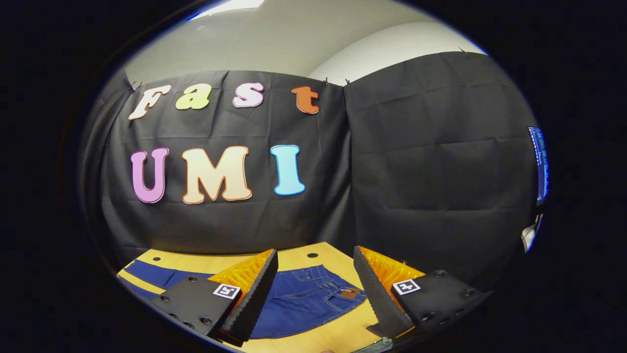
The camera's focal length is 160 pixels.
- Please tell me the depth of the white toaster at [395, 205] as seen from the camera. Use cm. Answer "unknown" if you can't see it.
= unknown
- Give the depth of the spot at [205, 136] relative to the camera. Use cm.
= 57.5
- Can the camera see the table right now? Reply YES or NO.
= YES
